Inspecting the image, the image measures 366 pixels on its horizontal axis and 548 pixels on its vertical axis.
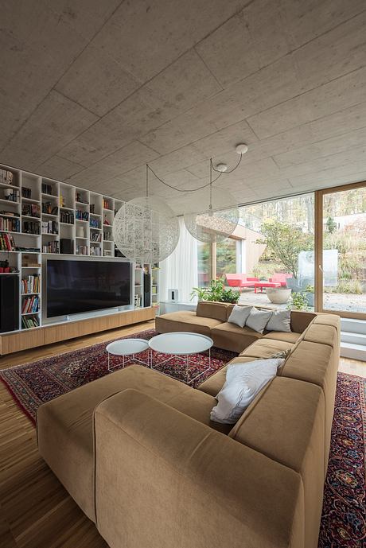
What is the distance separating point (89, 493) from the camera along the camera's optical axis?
3.82 feet

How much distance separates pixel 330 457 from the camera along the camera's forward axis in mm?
1701

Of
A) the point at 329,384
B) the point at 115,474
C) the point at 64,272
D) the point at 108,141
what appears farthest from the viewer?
the point at 64,272

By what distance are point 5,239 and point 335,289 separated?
17.1ft

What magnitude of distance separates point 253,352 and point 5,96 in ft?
10.3

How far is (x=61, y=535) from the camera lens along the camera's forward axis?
119cm

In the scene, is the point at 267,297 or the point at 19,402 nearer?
the point at 19,402

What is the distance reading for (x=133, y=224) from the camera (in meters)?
2.66

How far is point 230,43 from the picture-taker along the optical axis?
5.07ft

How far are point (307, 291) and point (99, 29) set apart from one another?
4529 mm

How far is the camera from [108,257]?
4.96m

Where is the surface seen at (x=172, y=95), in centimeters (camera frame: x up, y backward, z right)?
(144, -200, -9)

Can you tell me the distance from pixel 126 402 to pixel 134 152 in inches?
109

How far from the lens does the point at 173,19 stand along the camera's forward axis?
1.41m

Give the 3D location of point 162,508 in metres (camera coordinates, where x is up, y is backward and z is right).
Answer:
(-0.75, -0.79, -0.06)

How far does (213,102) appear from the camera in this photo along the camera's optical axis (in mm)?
2076

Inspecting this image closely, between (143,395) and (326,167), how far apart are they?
3.67 meters

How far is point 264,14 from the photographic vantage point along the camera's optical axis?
1.38 meters

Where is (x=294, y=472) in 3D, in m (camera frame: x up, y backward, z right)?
(-0.58, -0.72, 0.32)

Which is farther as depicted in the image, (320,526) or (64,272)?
(64,272)

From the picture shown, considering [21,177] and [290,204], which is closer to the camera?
[21,177]

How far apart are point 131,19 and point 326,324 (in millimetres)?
3071

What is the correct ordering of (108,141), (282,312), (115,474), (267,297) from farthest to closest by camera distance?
(267,297), (282,312), (108,141), (115,474)
